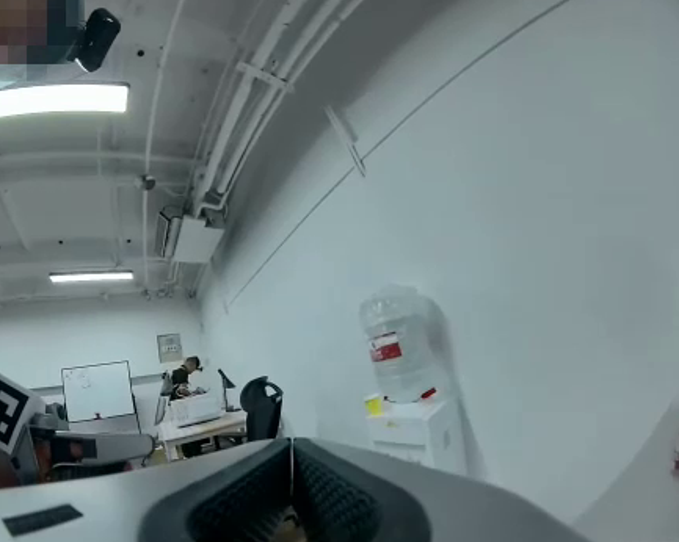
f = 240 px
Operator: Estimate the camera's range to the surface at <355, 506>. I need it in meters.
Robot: About 0.054 m.
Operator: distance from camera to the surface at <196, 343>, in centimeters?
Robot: About 378.9 cm.
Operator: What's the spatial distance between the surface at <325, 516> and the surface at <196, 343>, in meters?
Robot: About 4.744 m.
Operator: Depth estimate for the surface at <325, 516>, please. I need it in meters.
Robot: About 0.061 m.
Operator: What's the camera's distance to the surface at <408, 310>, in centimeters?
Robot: About 93.3 cm.
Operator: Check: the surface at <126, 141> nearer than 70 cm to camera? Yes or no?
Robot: No.
